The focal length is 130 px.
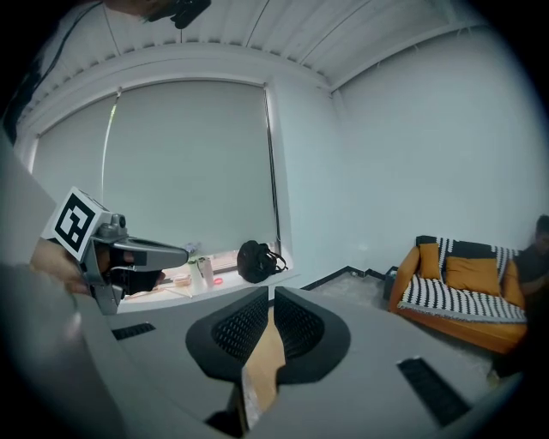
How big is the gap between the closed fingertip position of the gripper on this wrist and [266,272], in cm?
101.0

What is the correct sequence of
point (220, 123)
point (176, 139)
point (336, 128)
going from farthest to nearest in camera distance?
point (336, 128) → point (220, 123) → point (176, 139)

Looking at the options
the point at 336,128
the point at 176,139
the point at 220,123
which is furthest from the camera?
the point at 336,128

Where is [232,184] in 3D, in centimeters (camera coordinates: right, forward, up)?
(-37.2, 117.0, 37.5)

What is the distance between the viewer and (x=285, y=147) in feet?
3.599

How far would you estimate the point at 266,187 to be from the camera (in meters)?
1.322

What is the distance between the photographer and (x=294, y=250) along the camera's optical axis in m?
1.240

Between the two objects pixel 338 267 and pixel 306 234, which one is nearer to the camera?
pixel 306 234

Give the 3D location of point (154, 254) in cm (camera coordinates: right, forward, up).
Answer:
(-15.4, 13.4, -3.9)

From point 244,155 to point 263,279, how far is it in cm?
117.7

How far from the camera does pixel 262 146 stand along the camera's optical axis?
49.15 inches

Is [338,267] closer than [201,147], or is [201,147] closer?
[201,147]

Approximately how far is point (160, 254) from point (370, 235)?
73.07 inches

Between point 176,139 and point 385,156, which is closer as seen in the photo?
point 176,139

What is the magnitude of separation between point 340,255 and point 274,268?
3.186ft

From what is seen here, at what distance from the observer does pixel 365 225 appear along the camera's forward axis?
1431 millimetres

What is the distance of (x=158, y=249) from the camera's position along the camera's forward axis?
14.1cm

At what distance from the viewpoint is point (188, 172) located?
0.980m

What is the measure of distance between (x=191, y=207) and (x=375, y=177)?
76.53 inches

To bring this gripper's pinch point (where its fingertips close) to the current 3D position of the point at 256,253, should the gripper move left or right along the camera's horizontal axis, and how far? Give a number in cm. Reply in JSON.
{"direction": "left", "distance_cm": 12.1}

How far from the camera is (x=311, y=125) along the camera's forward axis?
3.956 feet

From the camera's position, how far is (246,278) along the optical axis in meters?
1.055

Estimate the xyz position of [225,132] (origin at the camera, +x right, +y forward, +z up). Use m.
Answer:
(-0.456, 1.065, 0.893)

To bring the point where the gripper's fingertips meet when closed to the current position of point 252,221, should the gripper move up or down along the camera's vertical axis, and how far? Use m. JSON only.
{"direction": "up", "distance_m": 0.081}

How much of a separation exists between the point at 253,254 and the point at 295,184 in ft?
2.393

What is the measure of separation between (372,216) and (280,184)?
116.4 centimetres

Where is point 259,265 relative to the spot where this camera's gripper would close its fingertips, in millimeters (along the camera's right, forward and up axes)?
(-95, 902, -275)
